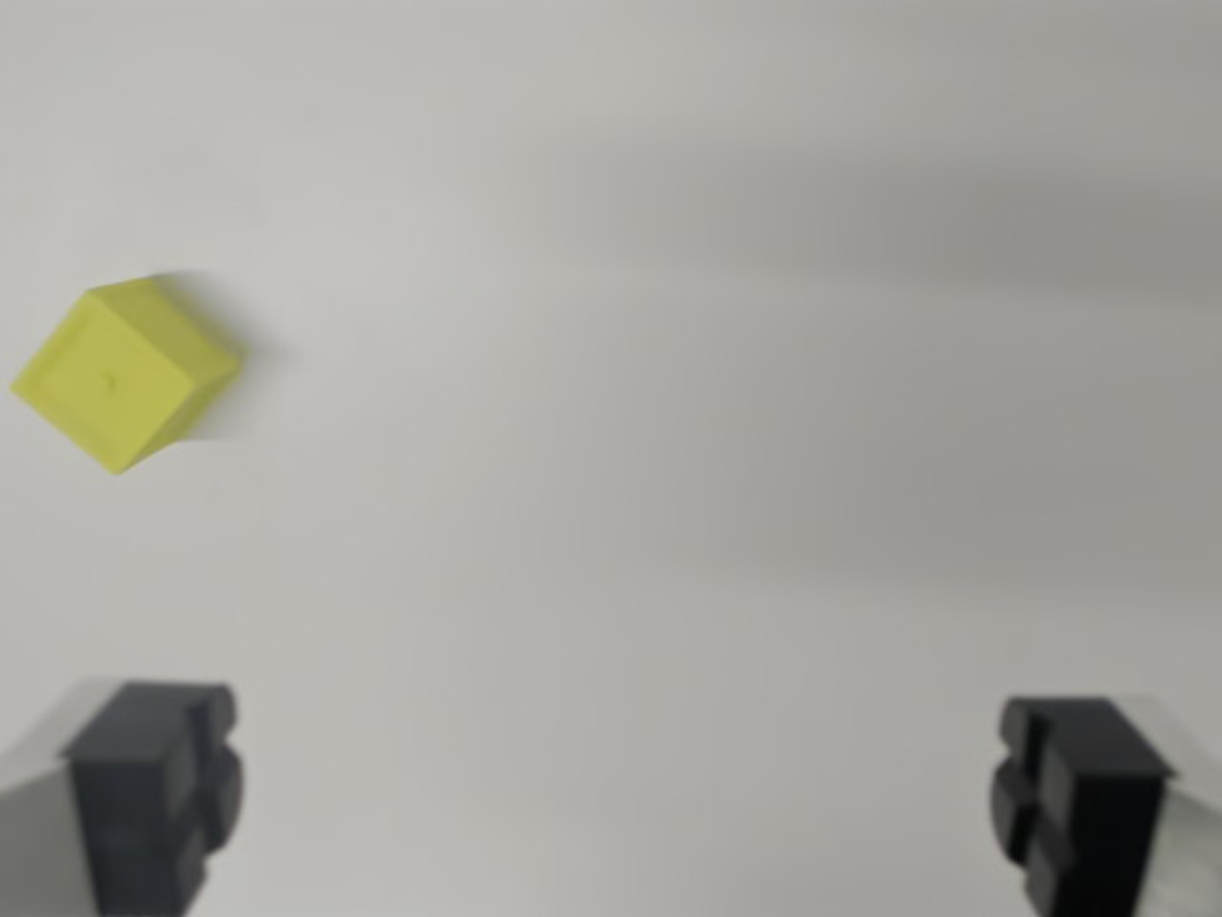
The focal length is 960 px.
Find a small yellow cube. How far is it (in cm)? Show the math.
Location: (125, 373)
Edges: (71, 439), (194, 296)
Span in the image = √((194 − 71)² + (439 − 296)²) = 189 px
True span ≈ 8.2 cm
Depth = focal length × true span / span in the image = 960 × 8.2 / 189 = 41.7 cm
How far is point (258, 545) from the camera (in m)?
0.459
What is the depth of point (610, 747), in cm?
49.1
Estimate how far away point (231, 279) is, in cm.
42.7
